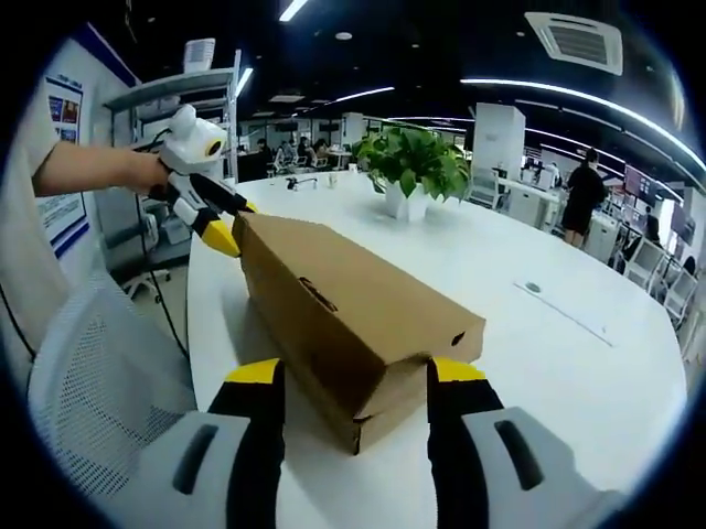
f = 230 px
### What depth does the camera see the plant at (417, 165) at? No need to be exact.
60 cm

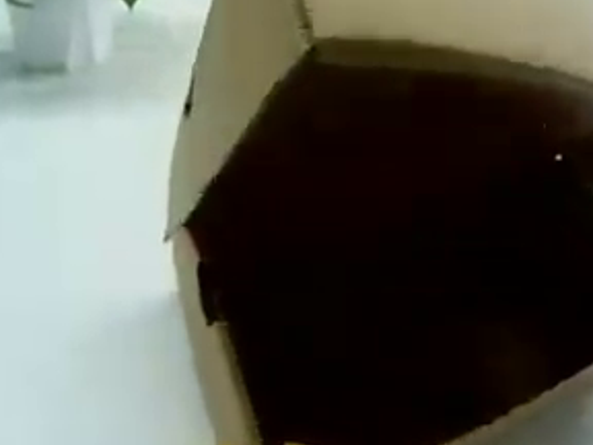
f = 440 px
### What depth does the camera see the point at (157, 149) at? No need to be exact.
36 cm

